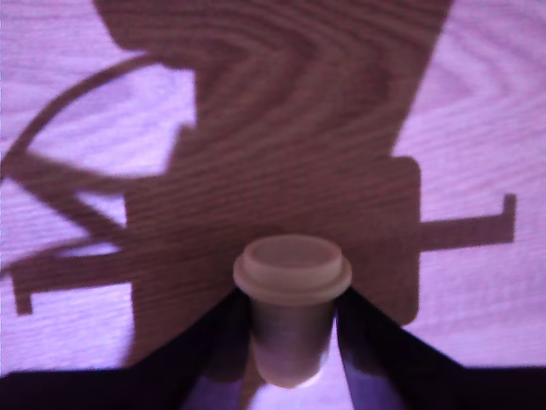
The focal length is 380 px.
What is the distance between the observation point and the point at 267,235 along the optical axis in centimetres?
14.1

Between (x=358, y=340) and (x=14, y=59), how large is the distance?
0.13 metres

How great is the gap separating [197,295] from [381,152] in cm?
8.5

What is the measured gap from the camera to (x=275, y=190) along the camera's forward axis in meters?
0.14

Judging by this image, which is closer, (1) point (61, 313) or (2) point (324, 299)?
(2) point (324, 299)

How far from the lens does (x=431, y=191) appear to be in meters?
0.14

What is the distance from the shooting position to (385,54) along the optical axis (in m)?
0.14

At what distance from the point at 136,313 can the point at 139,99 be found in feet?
0.25

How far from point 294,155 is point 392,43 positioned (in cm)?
5.2

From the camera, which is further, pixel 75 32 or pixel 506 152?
pixel 506 152

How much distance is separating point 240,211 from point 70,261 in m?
0.06

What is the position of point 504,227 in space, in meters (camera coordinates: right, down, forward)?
(0.089, 0.008, 0.151)

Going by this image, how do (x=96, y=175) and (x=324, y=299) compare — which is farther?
(x=96, y=175)

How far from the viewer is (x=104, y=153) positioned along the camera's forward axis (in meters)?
0.13

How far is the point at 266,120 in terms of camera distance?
0.442 feet

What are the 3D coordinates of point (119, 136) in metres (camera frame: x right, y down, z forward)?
(-0.052, -0.024, 0.130)

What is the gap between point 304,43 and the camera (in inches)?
5.21

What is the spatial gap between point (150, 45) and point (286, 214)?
73 mm

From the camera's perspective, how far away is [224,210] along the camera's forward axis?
0.14 metres

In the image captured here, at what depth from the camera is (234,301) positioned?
0.368 feet

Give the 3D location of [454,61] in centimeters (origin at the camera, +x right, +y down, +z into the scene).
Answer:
(6.4, -5.3, 13.9)
